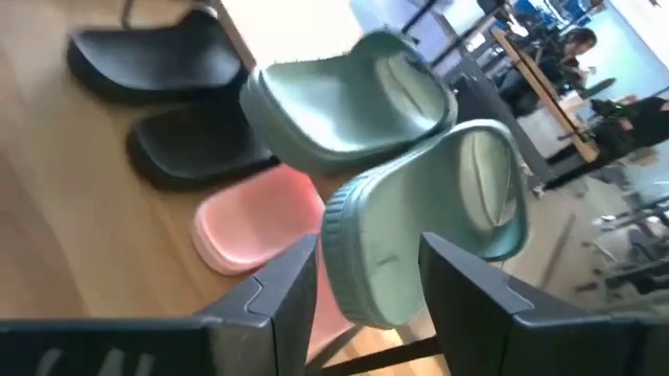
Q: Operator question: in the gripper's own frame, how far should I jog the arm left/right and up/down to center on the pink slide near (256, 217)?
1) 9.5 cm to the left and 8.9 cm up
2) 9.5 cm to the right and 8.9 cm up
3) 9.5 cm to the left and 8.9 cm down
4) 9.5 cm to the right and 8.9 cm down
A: 3
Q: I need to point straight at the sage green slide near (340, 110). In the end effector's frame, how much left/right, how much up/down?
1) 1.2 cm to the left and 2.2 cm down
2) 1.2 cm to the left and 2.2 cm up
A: 2
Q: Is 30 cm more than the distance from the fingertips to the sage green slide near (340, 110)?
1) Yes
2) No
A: 1
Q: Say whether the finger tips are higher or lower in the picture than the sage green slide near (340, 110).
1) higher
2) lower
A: 2
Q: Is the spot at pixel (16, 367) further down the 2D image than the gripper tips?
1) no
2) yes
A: 2
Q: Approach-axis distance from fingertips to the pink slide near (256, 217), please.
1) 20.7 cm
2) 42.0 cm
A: 1
